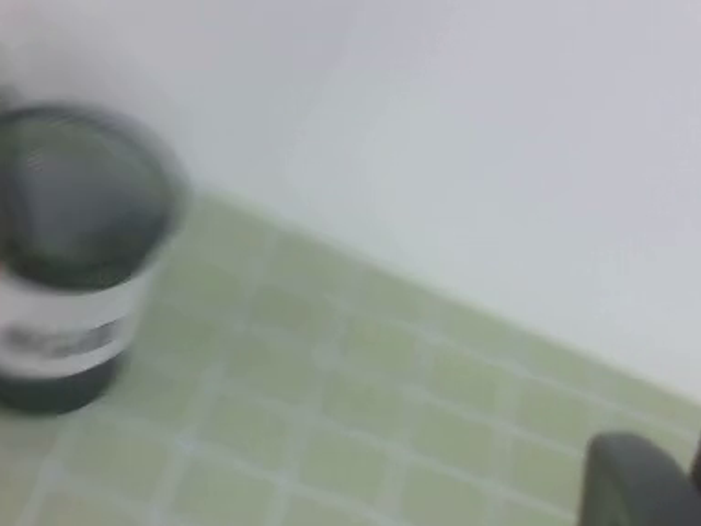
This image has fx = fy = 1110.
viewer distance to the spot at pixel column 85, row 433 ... 22.0 inches
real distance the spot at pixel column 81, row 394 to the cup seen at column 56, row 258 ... 3.8 inches
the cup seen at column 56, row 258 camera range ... 19.3 inches
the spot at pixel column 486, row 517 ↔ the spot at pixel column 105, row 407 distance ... 8.2 inches
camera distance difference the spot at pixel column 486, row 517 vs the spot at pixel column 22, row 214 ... 3.2 inches
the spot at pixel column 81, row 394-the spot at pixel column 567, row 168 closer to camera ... The spot at pixel column 81, row 394
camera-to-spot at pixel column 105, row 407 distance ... 22.7 inches
